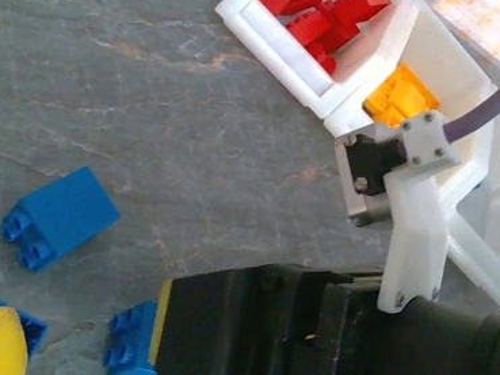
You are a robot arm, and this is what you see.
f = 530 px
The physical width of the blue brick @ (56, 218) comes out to 3.2 centimeters.
